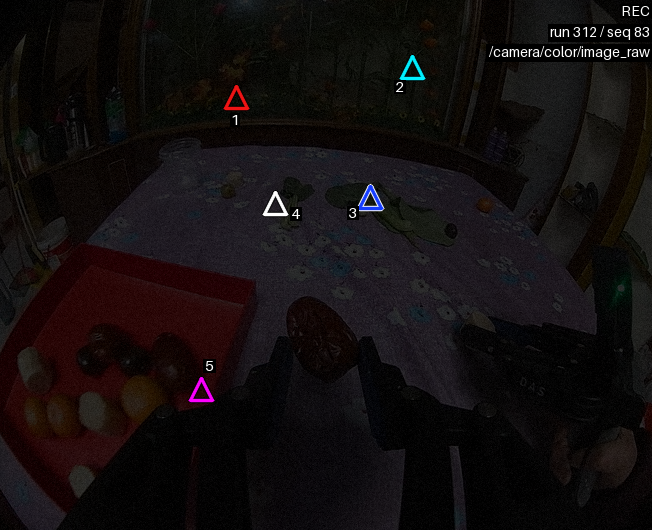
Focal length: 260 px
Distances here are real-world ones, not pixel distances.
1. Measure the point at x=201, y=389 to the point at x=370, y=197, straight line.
35.0 cm
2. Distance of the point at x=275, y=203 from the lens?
38.0 cm
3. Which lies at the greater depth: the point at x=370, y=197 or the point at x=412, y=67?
The point at x=412, y=67
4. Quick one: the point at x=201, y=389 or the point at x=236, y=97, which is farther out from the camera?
The point at x=236, y=97
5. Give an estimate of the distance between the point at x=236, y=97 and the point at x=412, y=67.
95.0 cm
